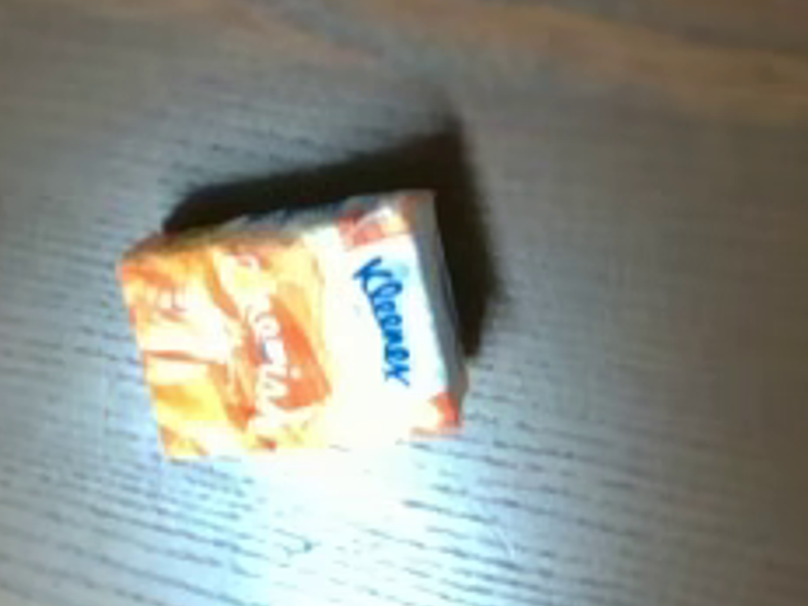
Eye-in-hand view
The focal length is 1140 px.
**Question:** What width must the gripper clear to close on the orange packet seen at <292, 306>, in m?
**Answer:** Roughly 0.052 meters.

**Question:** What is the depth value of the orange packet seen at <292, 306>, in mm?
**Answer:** I'd say 252 millimeters.

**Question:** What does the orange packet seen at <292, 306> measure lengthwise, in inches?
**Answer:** I'd put the orange packet seen at <292, 306> at 2.9 inches.

